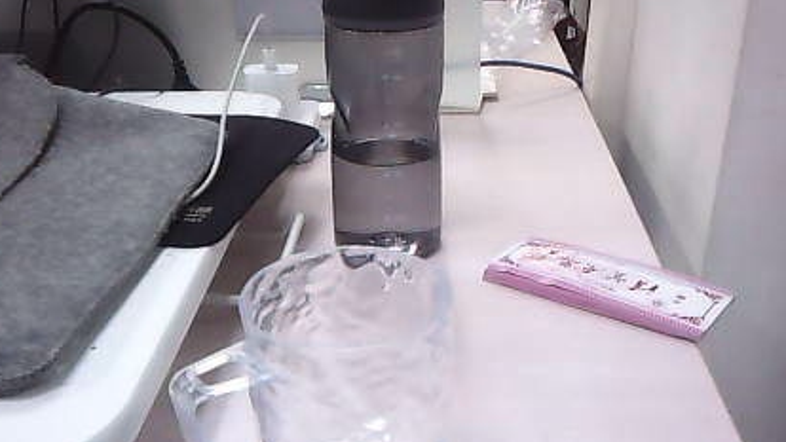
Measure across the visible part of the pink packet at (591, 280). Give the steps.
Real size ~ 13.2 cm
Opposite edges: (501, 253), (718, 318)
Apparent size = sqrt((718 - 501)**2 + (318 - 253)**2) = 227 px
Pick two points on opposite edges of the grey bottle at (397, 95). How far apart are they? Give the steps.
Real size ~ 6.4 cm
Opposite edges: (330, 92), (438, 97)
Apparent size = sqrt((438 - 330)**2 + (97 - 92)**2) = 108 px
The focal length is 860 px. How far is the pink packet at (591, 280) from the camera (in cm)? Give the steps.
Depth = focal length * real size / apparent size = 860 * 13.2 / 227 = 50.0 cm
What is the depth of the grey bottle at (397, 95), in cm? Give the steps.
Depth = focal length * real size / apparent size = 860 * 6.4 / 108 = 51.0 cm
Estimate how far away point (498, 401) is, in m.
0.413
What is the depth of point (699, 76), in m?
0.580
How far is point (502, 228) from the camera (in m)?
0.589
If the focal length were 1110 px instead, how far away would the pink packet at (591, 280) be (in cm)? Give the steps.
Depth = focal length * real size / apparent size = 1110 * 13.2 / 227 = 64.5 cm
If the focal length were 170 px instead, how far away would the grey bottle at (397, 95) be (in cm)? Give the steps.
Depth = focal length * real size / apparent size = 170 * 6.4 / 108 = 10.1 cm
